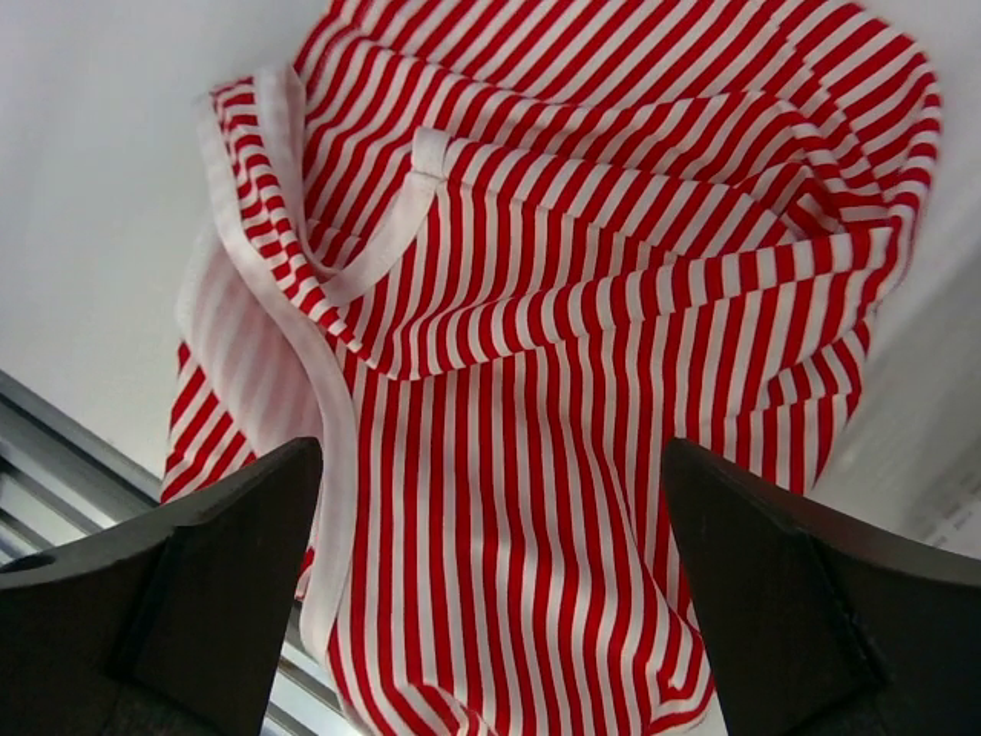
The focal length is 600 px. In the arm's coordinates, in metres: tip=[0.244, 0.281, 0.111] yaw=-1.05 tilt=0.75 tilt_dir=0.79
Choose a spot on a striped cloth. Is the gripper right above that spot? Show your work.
Striped cloth: at (523, 244)
Spot straight below the gripper: (550, 388)
Offset right in the picture ≈ -0.008 m
Offset up in the picture ≈ 0.056 m
Picture right, in the arm's axes = (cos(yaw), sin(yaw)) = (cos(-1.05), sin(-1.05)) = (0.498, -0.867)
Picture up, in the arm's axes = (-sin(yaw), cos(yaw)) = (0.867, 0.498)
Move = offset right × picture right + offset up × picture up = -0.008 × (0.498, -0.867) + 0.056 × (0.867, 0.498) = (0.045, 0.035) m
Goal = tip + move = (0.244, 0.281) + (0.045, 0.035) = (0.289, 0.316) m
Length of the move = √(0.045² + 0.035²) = 0.057 m
Lined up (within 0.02 m)? 0.057 ≥ 0.02, so no
